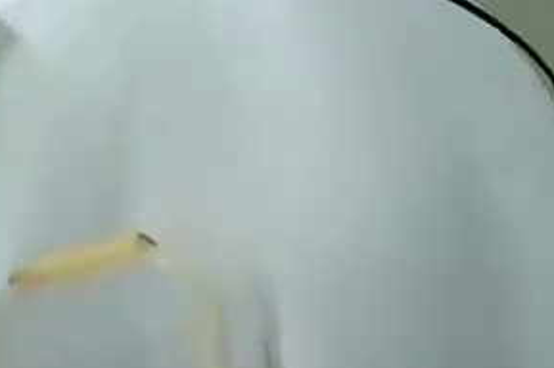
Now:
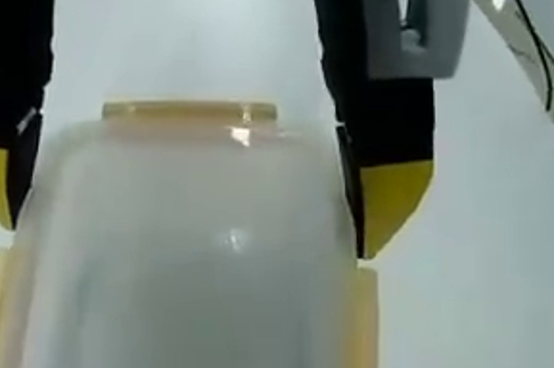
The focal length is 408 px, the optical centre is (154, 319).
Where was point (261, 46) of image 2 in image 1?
[128, 219]
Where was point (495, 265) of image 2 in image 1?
out of view
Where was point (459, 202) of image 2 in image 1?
out of view
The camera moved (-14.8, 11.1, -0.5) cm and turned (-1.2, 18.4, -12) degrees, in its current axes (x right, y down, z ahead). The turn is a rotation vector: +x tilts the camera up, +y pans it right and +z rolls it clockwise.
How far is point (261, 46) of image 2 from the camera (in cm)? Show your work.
In image 1: (128, 219)
Lens distortion: too large to triangulate
Depth by eye: about 22.4 cm
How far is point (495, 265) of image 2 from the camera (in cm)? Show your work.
In image 1: out of view, so can't triangulate
Depth by eye: about 16.3 cm
